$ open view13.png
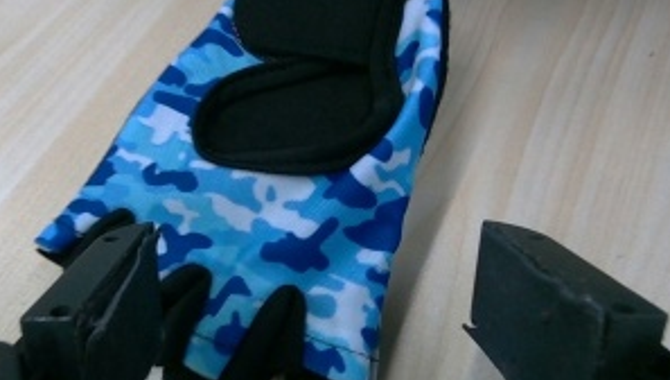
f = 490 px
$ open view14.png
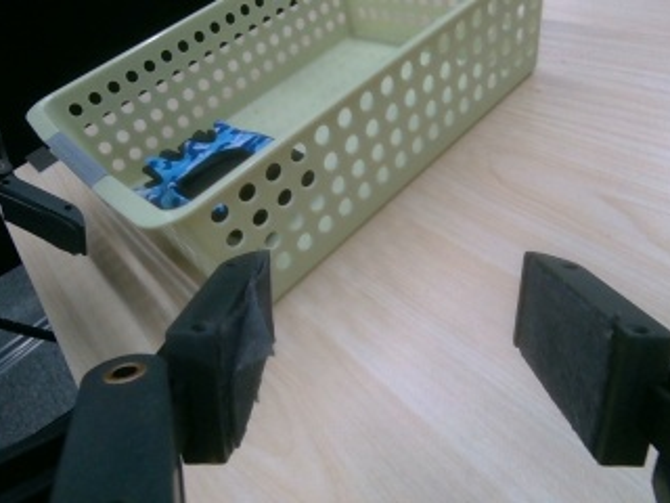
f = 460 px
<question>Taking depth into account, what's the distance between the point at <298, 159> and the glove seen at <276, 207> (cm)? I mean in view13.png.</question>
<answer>About 1.2cm.</answer>
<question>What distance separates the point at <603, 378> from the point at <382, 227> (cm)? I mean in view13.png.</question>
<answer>About 5.2cm.</answer>
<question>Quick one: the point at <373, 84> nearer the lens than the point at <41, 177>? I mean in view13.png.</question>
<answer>Yes.</answer>
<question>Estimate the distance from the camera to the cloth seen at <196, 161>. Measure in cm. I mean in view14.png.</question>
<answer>About 31.6cm.</answer>
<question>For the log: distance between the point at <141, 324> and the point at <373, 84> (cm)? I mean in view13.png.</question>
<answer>About 7.9cm.</answer>
